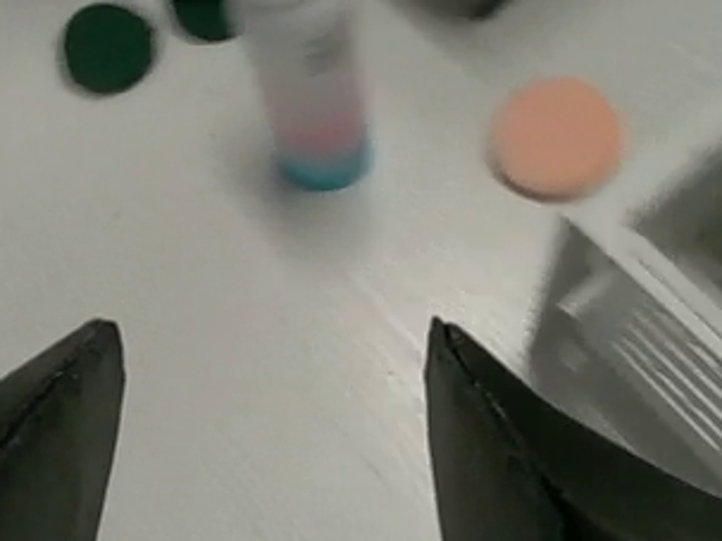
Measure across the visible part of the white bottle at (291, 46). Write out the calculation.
Physical size ~ 4.0 cm
Edges: (250, 56), (350, 34)
Size in the image = sqrt((350 - 250)**2 + (56 - 34)**2) = 102 px
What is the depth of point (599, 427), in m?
0.372
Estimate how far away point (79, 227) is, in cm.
44.7
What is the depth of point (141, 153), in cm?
46.0
